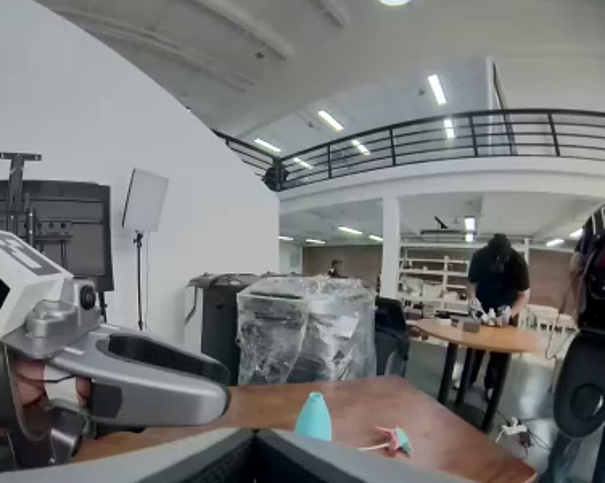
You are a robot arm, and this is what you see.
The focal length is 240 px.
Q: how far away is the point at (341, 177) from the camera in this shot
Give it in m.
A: roughly 4.395 m
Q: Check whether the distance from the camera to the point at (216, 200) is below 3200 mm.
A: yep
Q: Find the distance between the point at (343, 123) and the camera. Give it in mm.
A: roughly 4485 mm
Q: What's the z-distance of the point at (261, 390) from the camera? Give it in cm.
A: roughly 64.0 cm
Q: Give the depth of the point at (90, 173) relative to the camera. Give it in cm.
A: roughly 122.0 cm
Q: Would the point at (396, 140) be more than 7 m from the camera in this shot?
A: nope
